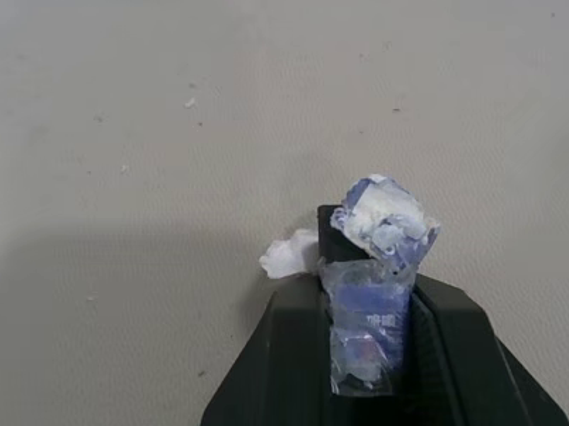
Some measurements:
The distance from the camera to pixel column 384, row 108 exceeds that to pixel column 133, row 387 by 1.0in.
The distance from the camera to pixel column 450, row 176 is 4.5in.
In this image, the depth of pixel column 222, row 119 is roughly 5.0in.
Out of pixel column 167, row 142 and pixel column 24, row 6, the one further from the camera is pixel column 24, row 6.
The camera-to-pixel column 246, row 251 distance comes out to 4.3in.
